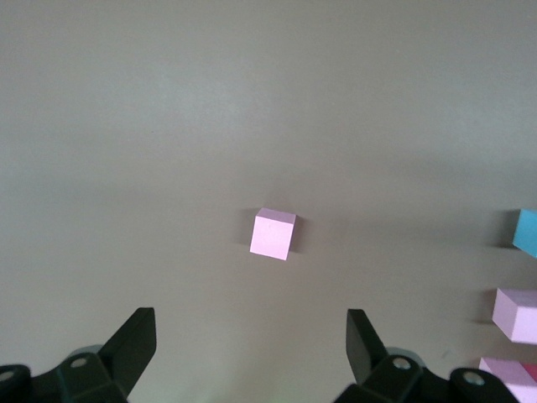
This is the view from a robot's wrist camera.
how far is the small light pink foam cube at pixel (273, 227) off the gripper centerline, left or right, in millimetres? Right by 13 mm
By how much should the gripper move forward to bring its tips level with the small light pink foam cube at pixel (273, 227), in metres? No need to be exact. 0.35 m
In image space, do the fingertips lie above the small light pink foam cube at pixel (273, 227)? No
